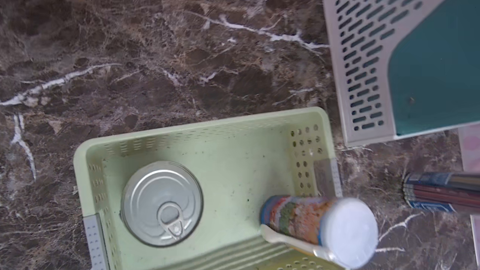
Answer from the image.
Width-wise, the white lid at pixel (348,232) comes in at 6.4 centimeters.
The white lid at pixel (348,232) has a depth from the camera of 25.0 centimeters.
